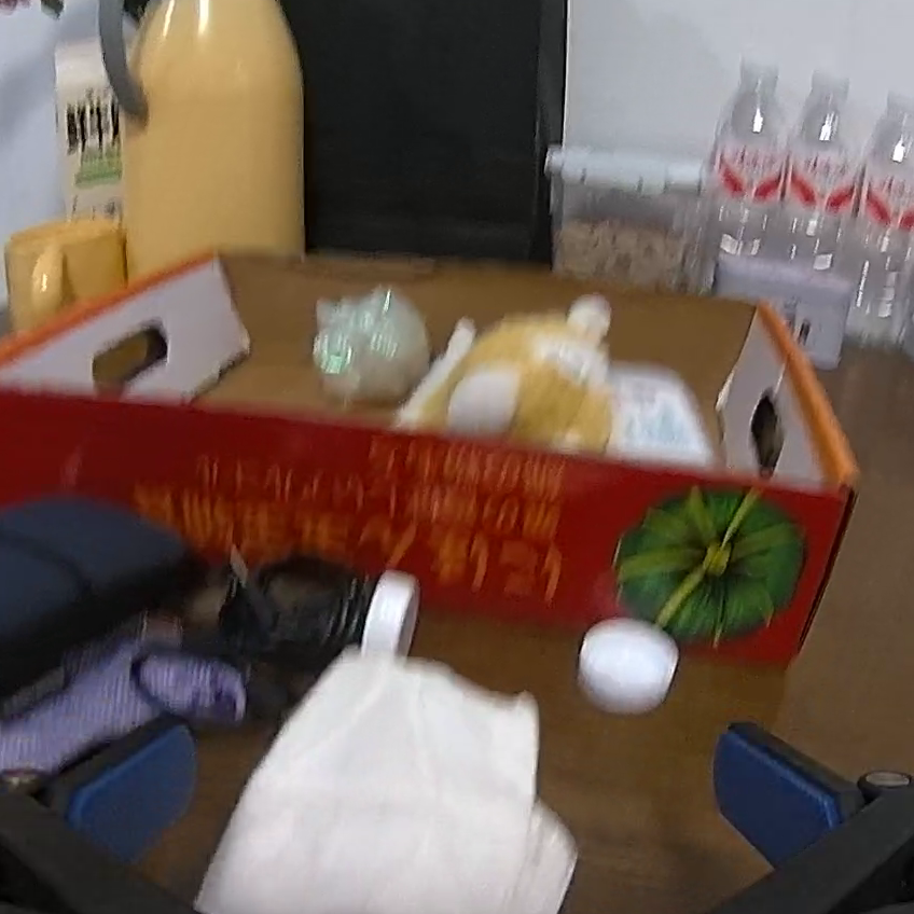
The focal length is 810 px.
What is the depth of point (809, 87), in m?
0.555
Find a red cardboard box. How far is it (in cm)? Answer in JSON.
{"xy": [224, 443], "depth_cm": 25.2}
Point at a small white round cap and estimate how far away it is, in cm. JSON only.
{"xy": [625, 656], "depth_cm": 24.0}
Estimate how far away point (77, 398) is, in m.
0.256
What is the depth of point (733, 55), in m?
0.563
